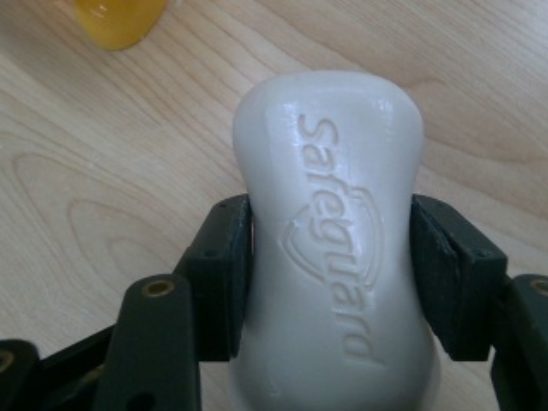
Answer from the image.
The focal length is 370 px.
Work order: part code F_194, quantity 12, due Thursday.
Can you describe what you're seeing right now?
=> I see a white bar of Safeguard soap between my dark gripper fingers, above a light wood-grain surface with part of a shiny yellow object at the top left.
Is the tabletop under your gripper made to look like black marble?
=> No, it's light wood grain.
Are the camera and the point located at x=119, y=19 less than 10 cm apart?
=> nope
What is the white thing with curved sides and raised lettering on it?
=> It's a bar of soap.
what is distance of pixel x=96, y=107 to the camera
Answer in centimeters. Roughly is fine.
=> 15
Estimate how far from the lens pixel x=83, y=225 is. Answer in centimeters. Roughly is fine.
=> 14
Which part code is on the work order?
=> F_194
